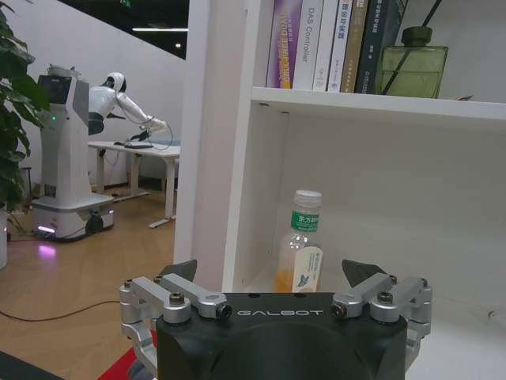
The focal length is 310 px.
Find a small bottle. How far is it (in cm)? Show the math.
Position in the image: (301, 255)
Edges: (282, 239), (318, 245)
Size in pixels = √((318 - 282)² + (245 - 239)²) = 36 px
True size ≈ 5.5 cm
Depth = focal length × true size / size in pixels = 310 × 5.5 / 36 = 47.4 cm
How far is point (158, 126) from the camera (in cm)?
289.6
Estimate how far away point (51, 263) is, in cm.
210.1
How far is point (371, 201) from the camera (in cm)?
63.1
